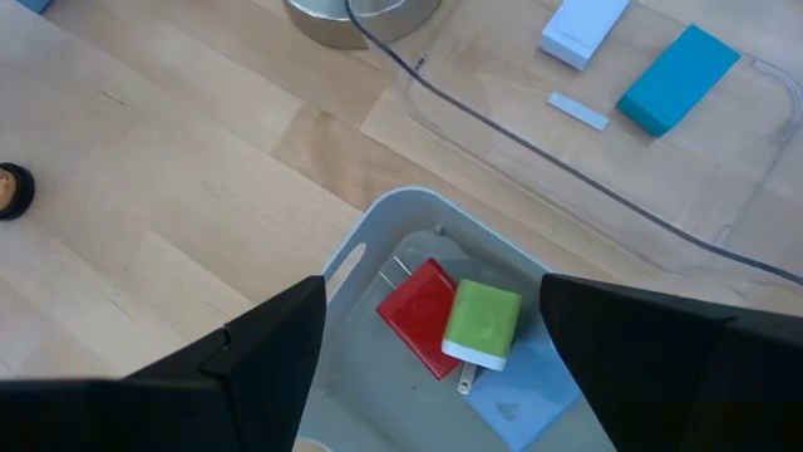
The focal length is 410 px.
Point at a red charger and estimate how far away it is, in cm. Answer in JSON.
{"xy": [414, 309], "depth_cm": 23.4}
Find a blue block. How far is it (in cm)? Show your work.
Position in the image: (698, 58)
Edges: (656, 59), (698, 99)
Apparent size = √((698 - 656)² + (99 - 59)²) = 58 px
Actual size ≈ 3.4 cm
Distance from the camera = focal length × actual size / apparent size = 410 × 3.4 / 58 = 24.0 cm
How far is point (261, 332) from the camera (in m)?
0.071
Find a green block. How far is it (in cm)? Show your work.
Position in the image: (481, 327)
Edges: (471, 362), (492, 288)
Apparent size = √((492 - 471)² + (362 - 288)²) = 77 px
Actual size ≈ 3.7 cm
Distance from the camera = focal length × actual size / apparent size = 410 × 3.7 / 77 = 19.7 cm
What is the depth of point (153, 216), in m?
0.300
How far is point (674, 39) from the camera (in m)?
0.268
